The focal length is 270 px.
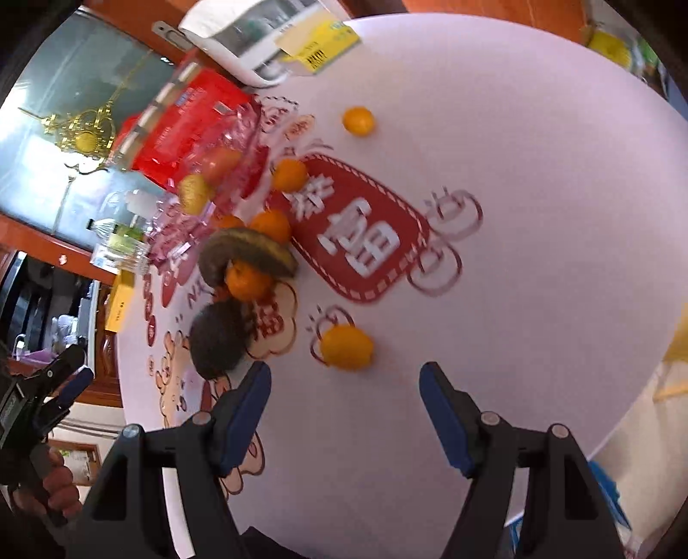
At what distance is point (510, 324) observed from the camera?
0.457ft

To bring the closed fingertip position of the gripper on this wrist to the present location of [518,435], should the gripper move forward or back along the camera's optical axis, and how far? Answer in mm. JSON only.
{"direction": "back", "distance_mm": 69}

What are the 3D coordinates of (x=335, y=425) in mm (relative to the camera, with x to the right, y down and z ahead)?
(-7, 97, 180)

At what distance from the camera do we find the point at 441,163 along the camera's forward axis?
0.623ft

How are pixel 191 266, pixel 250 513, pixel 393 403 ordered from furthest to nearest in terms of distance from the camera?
1. pixel 191 266
2. pixel 250 513
3. pixel 393 403

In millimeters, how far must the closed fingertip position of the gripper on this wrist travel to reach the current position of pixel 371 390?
56

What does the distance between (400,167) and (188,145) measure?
1.583 feet

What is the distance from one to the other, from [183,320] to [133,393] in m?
0.308

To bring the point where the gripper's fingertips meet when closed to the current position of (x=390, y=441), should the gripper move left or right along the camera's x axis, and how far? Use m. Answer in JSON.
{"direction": "right", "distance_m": 0.030}

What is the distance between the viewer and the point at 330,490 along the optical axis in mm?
166

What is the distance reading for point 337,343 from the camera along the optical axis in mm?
170

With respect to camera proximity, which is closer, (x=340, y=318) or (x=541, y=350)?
(x=541, y=350)

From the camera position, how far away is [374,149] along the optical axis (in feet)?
0.756

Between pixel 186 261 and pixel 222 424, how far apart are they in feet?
1.264

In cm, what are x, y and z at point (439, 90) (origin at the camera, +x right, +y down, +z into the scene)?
(10.4, -22.7, 21.0)

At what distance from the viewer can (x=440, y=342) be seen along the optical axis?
0.160m

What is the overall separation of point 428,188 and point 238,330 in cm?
20.5

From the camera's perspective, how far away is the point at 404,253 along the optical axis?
188 millimetres

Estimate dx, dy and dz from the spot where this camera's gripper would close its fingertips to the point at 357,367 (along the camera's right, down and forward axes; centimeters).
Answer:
(0.7, 1.2, 4.4)

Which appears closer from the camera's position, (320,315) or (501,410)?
(501,410)

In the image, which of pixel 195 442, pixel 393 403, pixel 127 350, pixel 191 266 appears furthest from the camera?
pixel 127 350

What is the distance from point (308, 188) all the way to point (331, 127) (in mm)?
98

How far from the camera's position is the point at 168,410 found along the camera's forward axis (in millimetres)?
311

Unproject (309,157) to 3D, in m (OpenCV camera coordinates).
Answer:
(-0.042, -0.163, 0.278)

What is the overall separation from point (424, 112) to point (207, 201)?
31.8cm

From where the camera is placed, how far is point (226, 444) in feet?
0.214

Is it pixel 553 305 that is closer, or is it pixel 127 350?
pixel 553 305
